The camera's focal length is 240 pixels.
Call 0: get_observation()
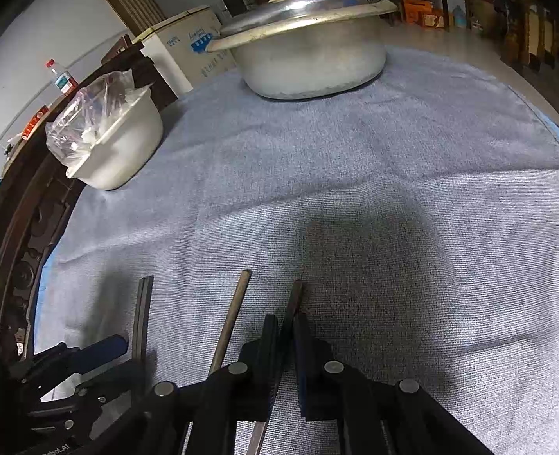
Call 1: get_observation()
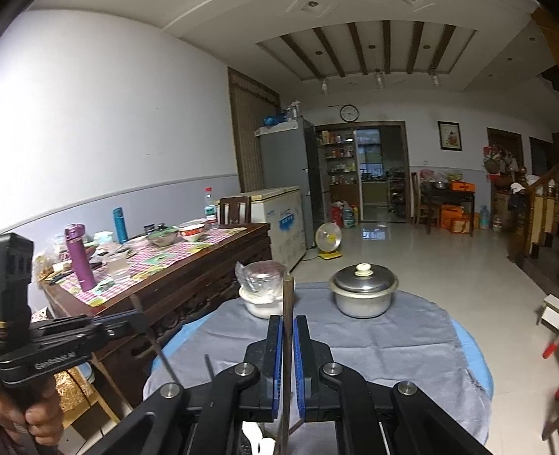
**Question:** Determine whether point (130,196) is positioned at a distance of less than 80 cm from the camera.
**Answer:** No

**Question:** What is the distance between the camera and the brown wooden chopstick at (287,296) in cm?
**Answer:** 11.2 cm

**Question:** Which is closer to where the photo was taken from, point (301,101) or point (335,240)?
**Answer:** Point (335,240)

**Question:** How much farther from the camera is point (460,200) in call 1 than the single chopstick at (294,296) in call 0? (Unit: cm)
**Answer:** 310.3 cm

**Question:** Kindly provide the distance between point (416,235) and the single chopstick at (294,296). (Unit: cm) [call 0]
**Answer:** 7.9 cm

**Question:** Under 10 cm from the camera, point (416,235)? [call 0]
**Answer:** No

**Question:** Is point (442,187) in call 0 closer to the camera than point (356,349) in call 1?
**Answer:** Yes

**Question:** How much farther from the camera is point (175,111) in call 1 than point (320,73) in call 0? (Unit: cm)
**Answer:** 165.1 cm

